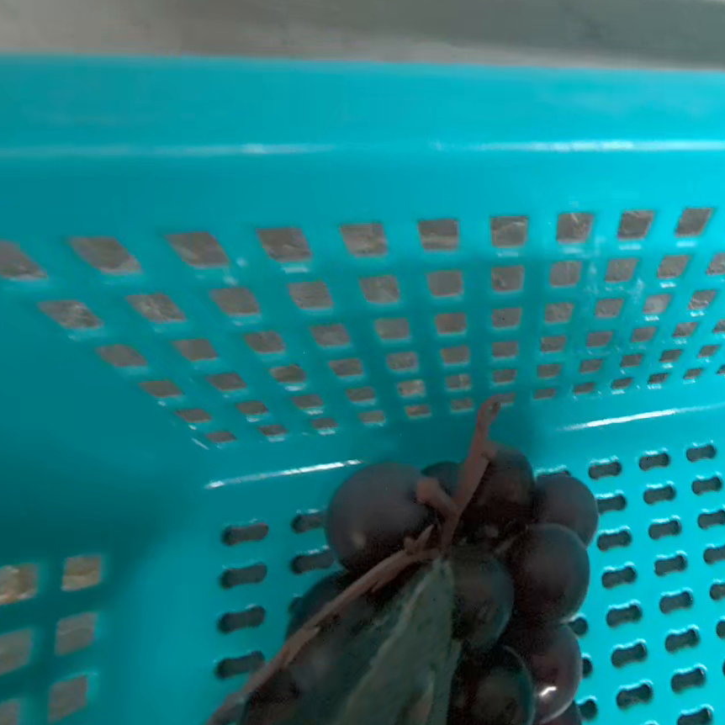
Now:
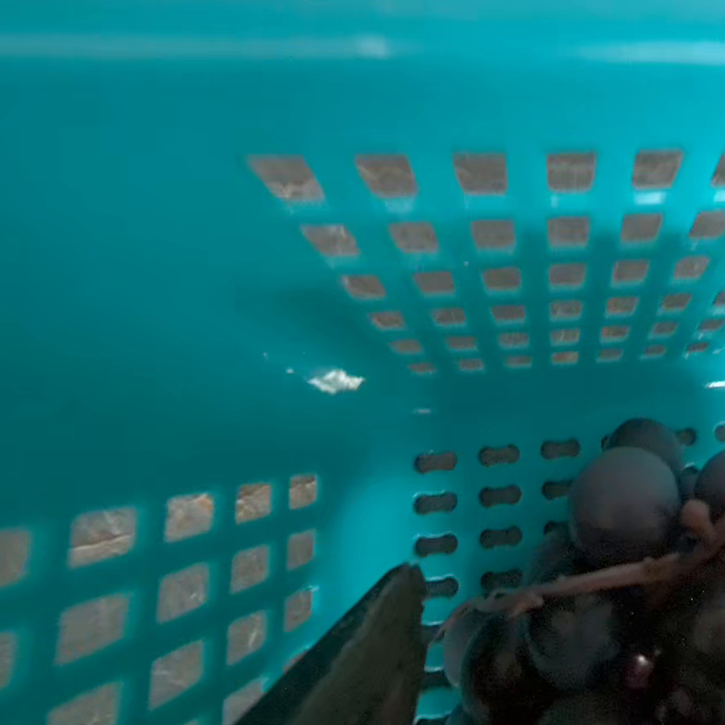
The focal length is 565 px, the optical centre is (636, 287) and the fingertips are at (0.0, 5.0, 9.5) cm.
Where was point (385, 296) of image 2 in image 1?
[150, 366]
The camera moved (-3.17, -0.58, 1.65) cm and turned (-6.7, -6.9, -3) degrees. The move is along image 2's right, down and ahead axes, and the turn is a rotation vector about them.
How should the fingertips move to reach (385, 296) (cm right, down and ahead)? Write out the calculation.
Match in image 1: (150, 366)
Lens distortion: small
Corrected for the turn = (150, 366) rotated by (6.7, 6.9, 3) degrees = (259, 274)
Disparity in x = 259 - 385 = -126 px
Pixels from centre = 259 - 636 = -377 px
Depth = (focal length * move right - pixels from centre * move ahead) / disparity = (565 * (-3.17) - (-377) * 1.65) / (-126) = (-1791.05 - (-622.05)) / (-126) = -1169 / (-126) = 9.3 cm
Right of the camera = (x - centre x) * depth / focal length = (385 - 636) * 9.3 / 565 = -4.1 cm
Down from the camera = (y - centre y) * depth / focal length = (296 - 287) * 9.3 / 565 = 0.1 cm
Offset = (right, down, depth) - fingertips = (-4.1, 0.1, 9.3) - (0.0, 5.0, 9.5) = (-4.1, -4.9, -0.2) cm
If I closed now, would that point be between the fingertips? no
